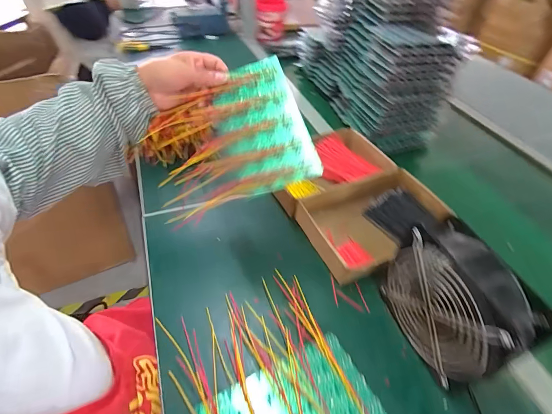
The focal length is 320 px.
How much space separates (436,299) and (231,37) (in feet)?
3.702

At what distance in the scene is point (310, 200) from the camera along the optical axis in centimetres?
54.0

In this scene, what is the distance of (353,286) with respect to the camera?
1.516 feet

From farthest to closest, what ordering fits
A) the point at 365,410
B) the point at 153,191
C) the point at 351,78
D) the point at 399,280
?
the point at 351,78 > the point at 153,191 > the point at 399,280 > the point at 365,410

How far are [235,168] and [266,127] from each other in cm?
6.8

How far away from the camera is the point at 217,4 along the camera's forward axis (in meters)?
1.140

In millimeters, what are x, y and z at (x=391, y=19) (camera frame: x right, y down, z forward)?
(230, -375, 632)

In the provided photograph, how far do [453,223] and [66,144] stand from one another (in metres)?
0.463

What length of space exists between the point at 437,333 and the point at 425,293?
0.048 metres

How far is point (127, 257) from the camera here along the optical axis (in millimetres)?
1246

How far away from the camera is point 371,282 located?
0.465 metres

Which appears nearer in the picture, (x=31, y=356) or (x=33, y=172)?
(x=31, y=356)

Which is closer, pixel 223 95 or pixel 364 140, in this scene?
pixel 223 95

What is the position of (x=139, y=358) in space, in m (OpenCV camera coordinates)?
(-0.175, 0.194, 0.407)

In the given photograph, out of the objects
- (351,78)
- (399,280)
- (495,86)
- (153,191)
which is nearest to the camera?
(399,280)

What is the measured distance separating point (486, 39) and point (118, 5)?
2347mm

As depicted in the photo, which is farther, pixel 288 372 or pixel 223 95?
pixel 223 95

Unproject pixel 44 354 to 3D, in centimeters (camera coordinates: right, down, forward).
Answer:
(-17.0, 10.8, 23.2)

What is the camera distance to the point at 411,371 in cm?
38.9

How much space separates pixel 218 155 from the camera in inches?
16.06

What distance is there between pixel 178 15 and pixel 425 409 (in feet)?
4.233

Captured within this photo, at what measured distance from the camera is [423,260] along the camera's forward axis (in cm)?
34.9

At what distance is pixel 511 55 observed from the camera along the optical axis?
216.7cm
